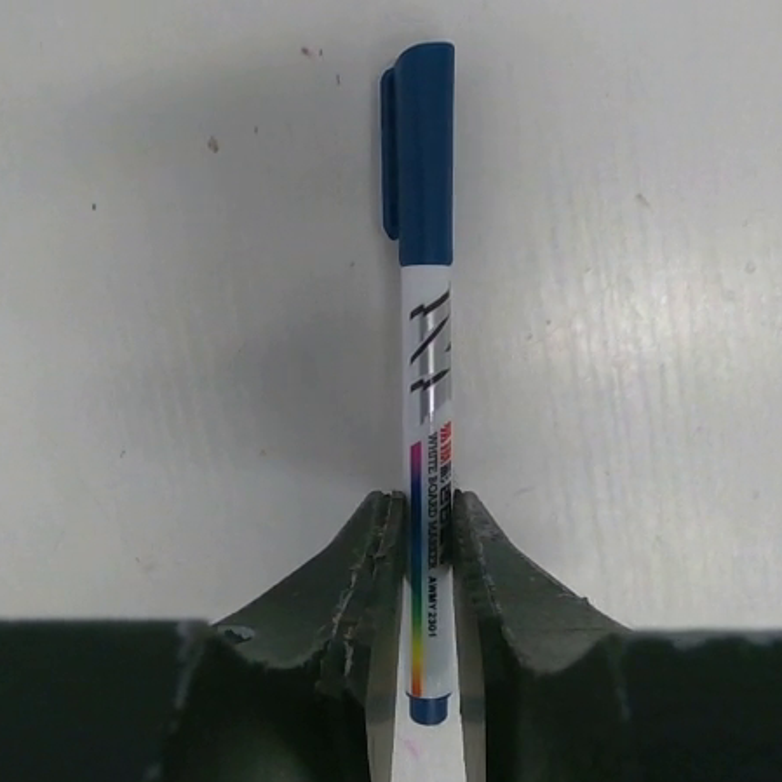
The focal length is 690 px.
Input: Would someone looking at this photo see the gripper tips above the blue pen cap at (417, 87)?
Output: No.
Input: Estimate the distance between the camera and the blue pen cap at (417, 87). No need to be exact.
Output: I'd estimate 13 cm.
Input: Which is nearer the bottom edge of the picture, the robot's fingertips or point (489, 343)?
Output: The robot's fingertips are nearer the bottom of the picture than point (489, 343).
